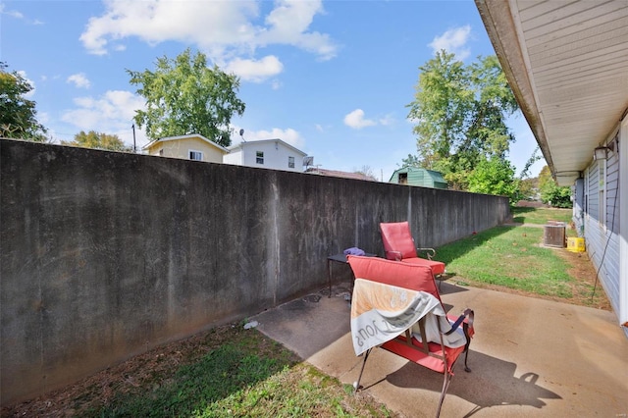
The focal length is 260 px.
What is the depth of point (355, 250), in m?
4.05
